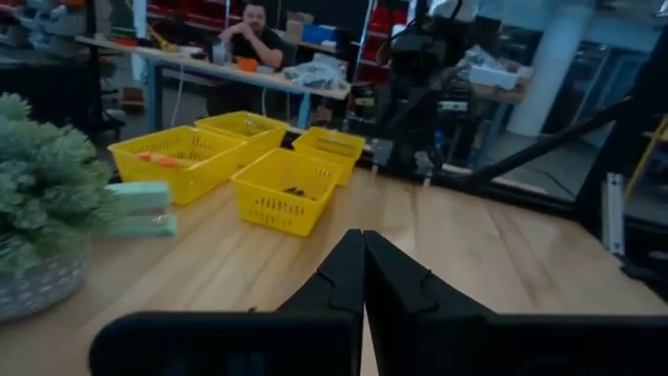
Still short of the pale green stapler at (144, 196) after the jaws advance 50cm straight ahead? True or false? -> False.
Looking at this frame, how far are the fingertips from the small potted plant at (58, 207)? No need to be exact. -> approx 22cm
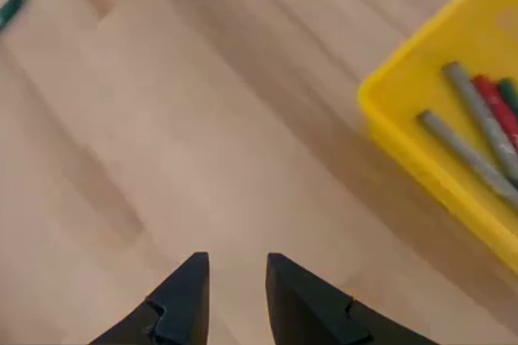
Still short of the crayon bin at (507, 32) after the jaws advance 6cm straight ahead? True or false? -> True.
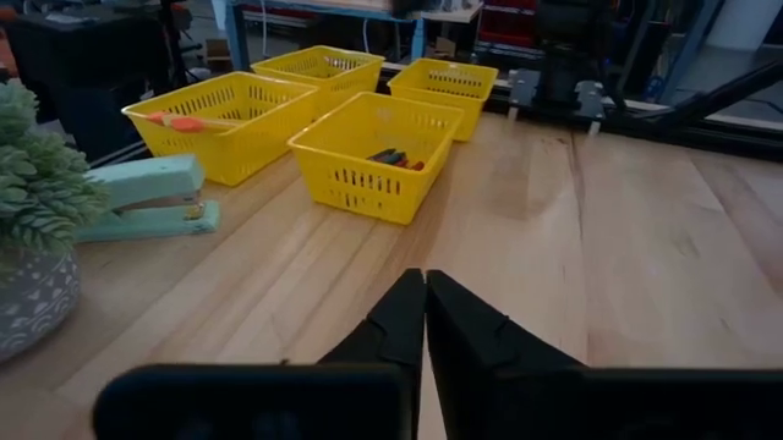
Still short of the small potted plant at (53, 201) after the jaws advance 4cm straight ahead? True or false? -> True.
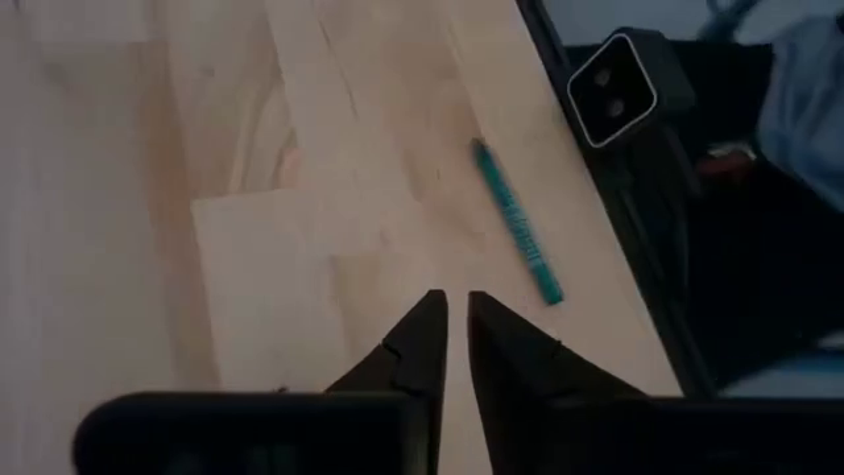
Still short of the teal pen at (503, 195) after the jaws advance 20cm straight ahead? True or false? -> False.
